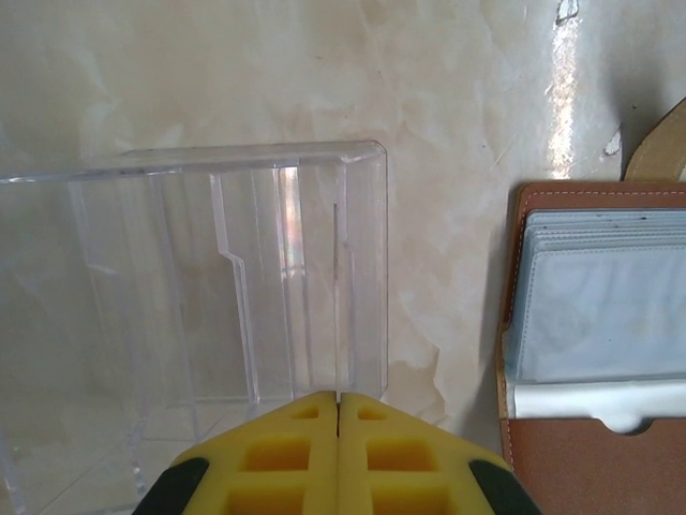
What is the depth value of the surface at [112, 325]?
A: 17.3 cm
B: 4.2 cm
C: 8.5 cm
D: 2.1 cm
A
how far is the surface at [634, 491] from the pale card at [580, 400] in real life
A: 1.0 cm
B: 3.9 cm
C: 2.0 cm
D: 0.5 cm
B
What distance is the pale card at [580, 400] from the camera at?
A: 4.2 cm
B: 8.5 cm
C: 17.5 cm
C
